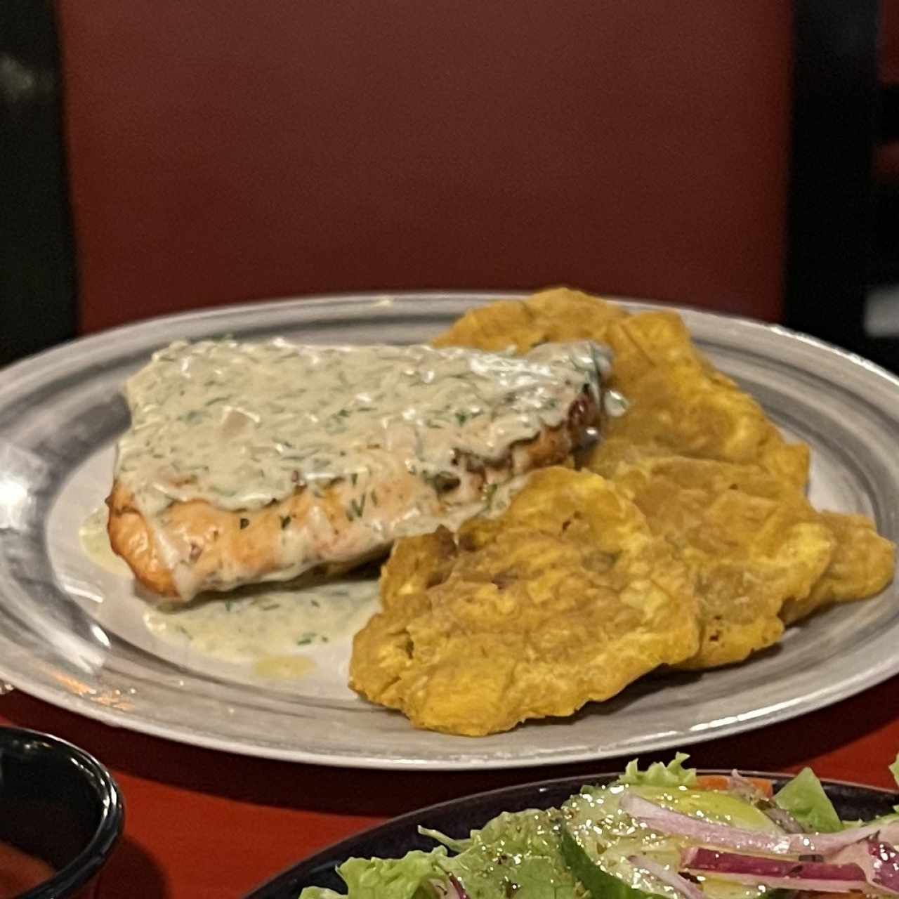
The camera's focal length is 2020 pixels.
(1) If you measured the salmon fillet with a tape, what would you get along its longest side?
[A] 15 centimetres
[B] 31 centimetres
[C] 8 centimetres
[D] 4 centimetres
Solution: [A] 15 centimetres
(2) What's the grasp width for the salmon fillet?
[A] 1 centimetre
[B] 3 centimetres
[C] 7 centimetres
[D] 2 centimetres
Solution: [C] 7 centimetres
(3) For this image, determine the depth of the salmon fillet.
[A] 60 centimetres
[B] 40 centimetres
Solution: [A] 60 centimetres
